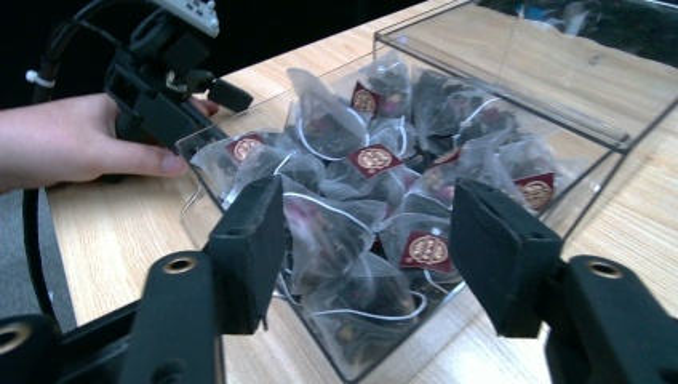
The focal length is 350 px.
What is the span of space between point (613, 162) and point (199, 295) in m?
0.17

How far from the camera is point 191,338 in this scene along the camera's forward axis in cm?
5.3

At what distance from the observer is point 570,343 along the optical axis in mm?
67

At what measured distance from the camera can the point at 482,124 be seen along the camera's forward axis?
0.18 metres

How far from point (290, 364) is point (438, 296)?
0.357ft

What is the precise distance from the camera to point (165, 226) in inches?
10.51

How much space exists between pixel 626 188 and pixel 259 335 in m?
0.30

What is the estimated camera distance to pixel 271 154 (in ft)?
0.57

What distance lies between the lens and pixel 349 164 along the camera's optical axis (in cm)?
16.6

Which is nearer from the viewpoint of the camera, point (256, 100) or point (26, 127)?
point (26, 127)

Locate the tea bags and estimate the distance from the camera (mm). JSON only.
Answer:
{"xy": [376, 199], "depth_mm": 160}

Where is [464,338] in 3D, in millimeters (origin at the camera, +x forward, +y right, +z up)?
(200, 74, -84)

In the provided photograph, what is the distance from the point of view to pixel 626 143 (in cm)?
14.6

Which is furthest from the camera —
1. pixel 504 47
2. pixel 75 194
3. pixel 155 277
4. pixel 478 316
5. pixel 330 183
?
pixel 504 47

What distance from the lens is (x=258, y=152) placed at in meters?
0.18

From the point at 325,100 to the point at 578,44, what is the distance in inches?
10.45

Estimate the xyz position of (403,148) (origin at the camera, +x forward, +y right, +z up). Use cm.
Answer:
(17.8, 3.4, 2.3)

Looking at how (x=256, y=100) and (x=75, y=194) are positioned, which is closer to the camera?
(x=75, y=194)
